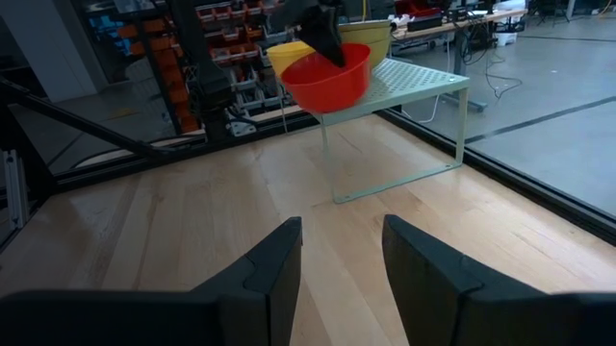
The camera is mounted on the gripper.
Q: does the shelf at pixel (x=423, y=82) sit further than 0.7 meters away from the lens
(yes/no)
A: no
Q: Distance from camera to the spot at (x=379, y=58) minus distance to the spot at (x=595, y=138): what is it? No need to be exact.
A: about -1.56 meters
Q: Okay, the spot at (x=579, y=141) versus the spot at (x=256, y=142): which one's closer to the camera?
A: the spot at (x=256, y=142)
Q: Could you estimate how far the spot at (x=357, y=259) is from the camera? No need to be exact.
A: about 0.35 meters
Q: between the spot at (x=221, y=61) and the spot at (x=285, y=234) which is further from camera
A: the spot at (x=221, y=61)
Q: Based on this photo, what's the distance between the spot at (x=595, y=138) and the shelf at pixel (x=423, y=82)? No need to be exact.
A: about 2.40 meters
